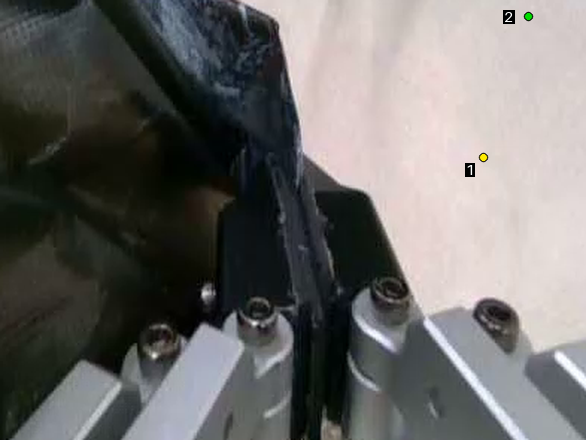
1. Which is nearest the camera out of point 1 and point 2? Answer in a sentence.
Weighing point 1 against point 2 for camera distance, the nearer is point 2.
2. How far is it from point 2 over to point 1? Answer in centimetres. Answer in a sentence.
Between point 2 and point 1, the distance is 8.1 centimetres.
